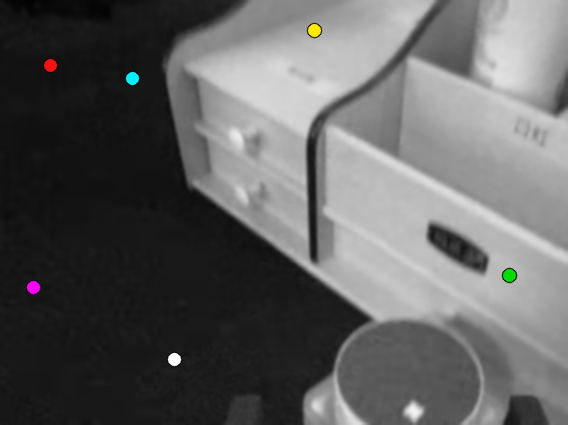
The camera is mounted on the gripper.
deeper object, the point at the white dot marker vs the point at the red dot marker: point at the red dot marker
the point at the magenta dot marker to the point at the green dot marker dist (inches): 9.7
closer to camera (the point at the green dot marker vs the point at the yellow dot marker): point at the green dot marker
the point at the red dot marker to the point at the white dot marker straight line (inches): 13.1
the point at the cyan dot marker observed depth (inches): 20.2
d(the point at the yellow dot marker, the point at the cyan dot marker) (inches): 7.7
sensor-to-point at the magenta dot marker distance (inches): 13.4
